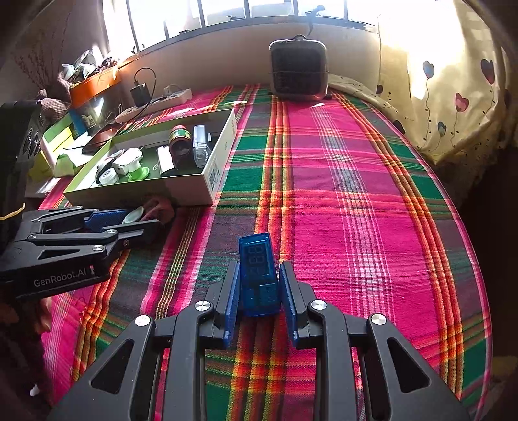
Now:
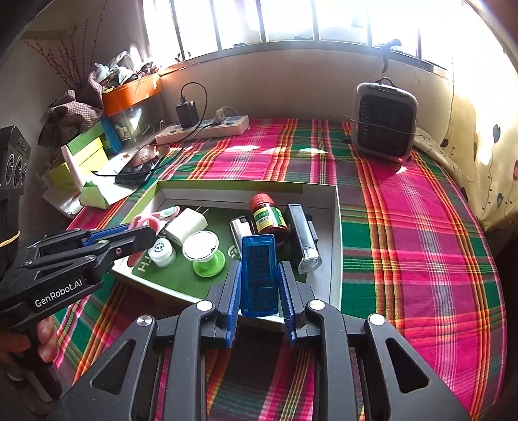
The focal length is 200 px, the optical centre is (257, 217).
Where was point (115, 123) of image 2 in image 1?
[81, 113]
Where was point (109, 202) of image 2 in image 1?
[76, 166]
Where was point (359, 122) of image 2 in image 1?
[273, 72]
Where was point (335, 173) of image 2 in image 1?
[250, 112]
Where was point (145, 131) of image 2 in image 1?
[107, 118]
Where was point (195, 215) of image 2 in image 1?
[133, 150]
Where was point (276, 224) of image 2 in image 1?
[180, 136]
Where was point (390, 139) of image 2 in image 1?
[302, 80]
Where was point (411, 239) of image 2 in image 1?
[311, 141]
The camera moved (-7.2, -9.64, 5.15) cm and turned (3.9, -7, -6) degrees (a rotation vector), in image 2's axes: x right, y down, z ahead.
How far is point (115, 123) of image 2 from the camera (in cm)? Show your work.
In image 1: (81, 113)
Lens distortion: too large to triangulate
Depth ≈ 48.8 cm
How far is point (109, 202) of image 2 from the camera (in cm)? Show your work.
In image 1: (76, 166)
Lens distortion: too large to triangulate
Depth ≈ 26.5 cm
